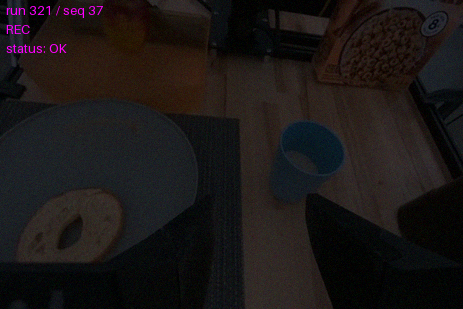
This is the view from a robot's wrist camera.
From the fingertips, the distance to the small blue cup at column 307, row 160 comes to 286 millimetres.
